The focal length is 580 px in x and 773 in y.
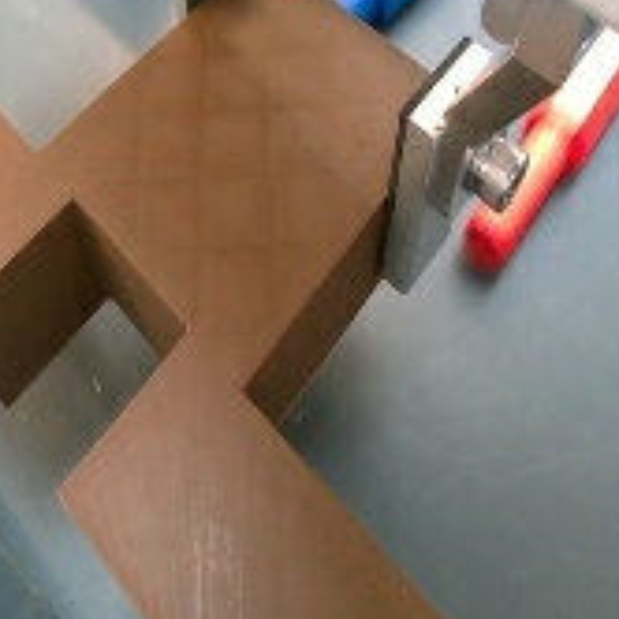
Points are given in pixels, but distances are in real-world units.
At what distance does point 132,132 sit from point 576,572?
0.144 m

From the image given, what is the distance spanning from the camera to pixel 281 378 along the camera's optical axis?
119 millimetres

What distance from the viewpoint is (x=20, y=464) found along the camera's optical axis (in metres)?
0.164

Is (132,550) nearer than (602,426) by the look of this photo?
Yes

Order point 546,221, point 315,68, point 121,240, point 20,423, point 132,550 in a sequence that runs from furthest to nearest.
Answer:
point 546,221
point 20,423
point 315,68
point 121,240
point 132,550

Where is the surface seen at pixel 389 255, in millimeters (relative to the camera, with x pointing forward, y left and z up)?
(135, -18, 9)

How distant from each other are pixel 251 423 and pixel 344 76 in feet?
0.224

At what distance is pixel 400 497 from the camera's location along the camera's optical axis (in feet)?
0.551

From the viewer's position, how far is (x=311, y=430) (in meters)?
0.174

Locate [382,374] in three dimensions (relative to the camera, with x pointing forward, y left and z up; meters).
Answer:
(0.182, -0.022, -0.015)

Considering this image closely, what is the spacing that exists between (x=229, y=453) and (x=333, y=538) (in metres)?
0.021

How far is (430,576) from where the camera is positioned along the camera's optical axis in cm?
16.1

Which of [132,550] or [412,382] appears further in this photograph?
[412,382]

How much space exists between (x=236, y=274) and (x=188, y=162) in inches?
0.98

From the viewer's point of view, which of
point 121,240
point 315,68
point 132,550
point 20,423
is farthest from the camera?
point 20,423

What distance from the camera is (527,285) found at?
0.648 ft

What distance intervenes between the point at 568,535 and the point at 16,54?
23.3cm

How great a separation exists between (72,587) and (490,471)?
0.118m

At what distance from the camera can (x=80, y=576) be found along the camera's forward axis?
0.154 m

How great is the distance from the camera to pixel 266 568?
0.095 meters

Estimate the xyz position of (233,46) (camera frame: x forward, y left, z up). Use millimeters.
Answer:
(140, 19, 48)

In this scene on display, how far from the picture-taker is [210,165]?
0.414ft

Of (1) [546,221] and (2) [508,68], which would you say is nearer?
(2) [508,68]
